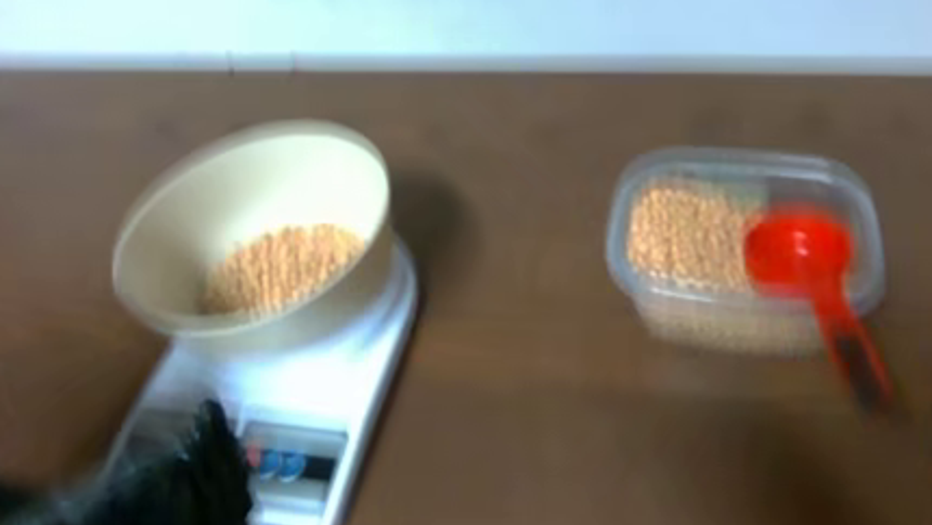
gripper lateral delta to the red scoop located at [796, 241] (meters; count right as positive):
0.139
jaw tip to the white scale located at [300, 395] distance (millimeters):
374
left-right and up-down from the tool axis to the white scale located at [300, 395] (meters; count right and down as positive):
[-0.162, 0.214]
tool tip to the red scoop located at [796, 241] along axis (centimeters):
30.7
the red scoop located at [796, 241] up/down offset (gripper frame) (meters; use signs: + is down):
0.133
